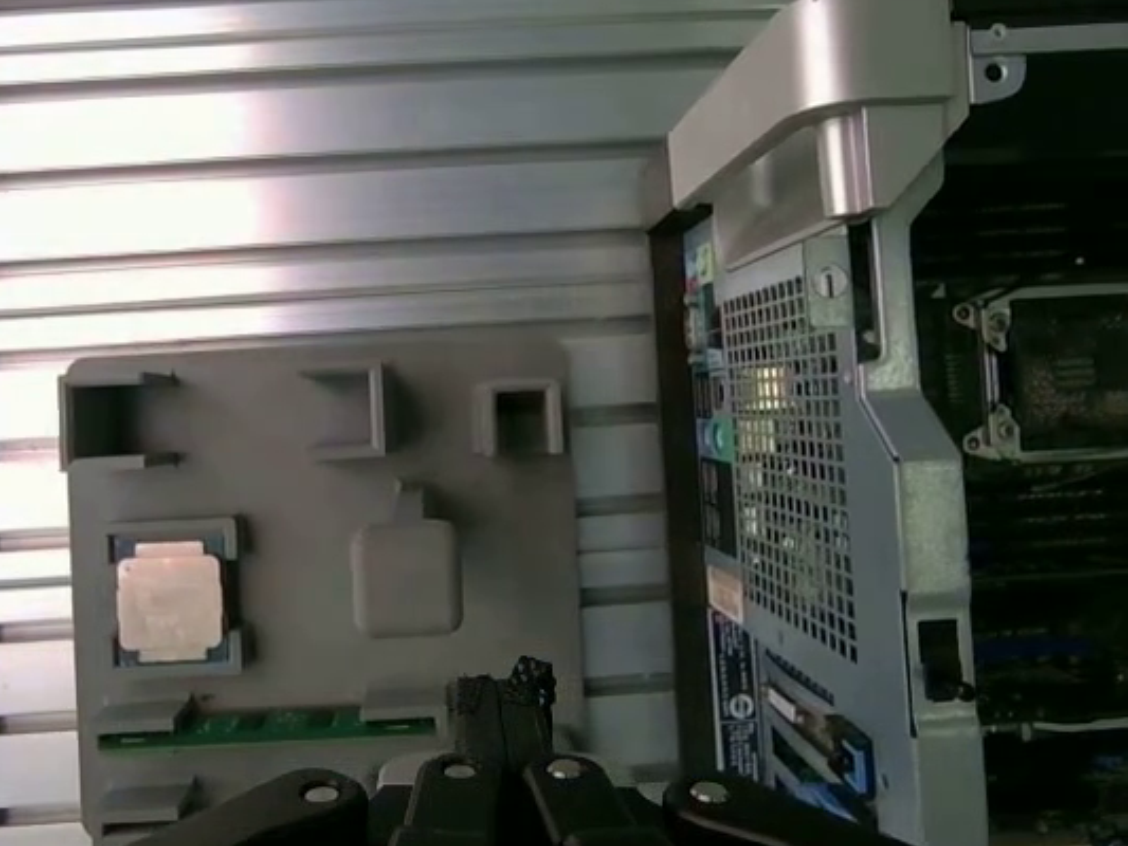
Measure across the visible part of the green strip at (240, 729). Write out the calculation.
Actual span ≈ 13.0 cm
Endpoints: (102, 737), (423, 719)
Span in the image = √((423 − 102)² + (737 − 719)²) = 322 px
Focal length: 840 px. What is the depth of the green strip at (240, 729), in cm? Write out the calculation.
Depth = focal length × actual span / span in the image = 840 × 13.0 / 322 = 33.9 cm
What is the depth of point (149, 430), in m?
0.364
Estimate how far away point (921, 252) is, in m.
0.356
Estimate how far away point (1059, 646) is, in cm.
34.5
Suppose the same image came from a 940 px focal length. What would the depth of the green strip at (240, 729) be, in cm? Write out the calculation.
Depth = focal length × actual span / span in the image = 940 × 13.0 / 322 = 38.0 cm
